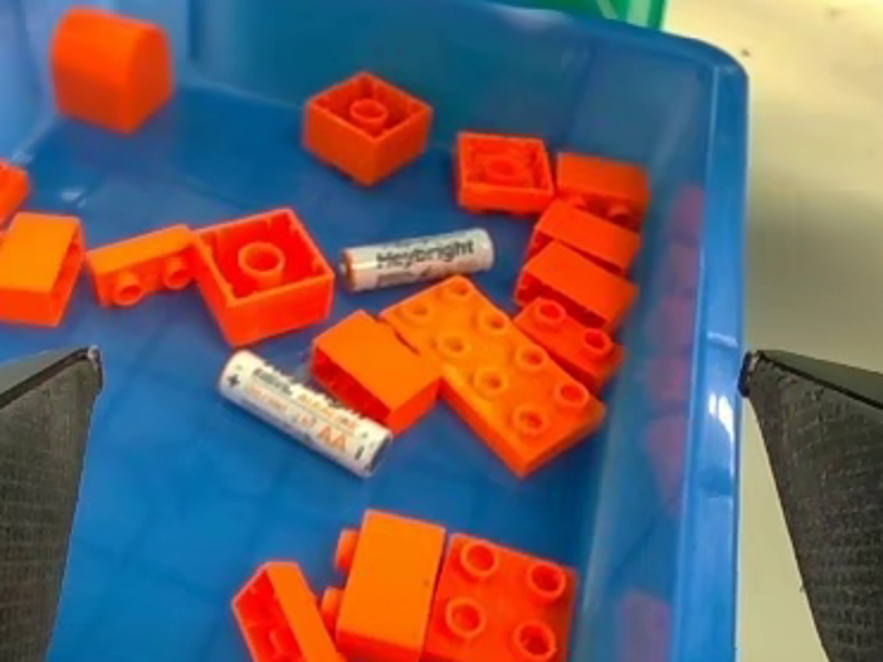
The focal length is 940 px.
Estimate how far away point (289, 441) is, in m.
0.244
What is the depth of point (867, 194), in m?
0.361
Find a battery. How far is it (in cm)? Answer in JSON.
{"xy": [255, 386], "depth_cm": 24.2}
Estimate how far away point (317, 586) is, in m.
0.215
